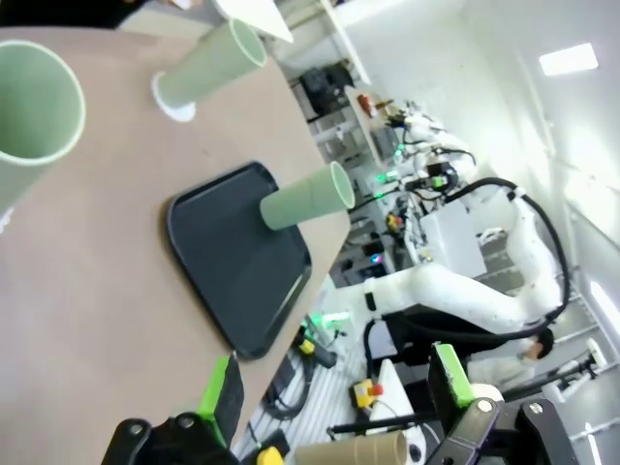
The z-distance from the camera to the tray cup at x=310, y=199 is 60.2 cm.
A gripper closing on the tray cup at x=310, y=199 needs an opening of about 7.2 cm.
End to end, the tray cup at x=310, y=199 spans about 17.6 cm.
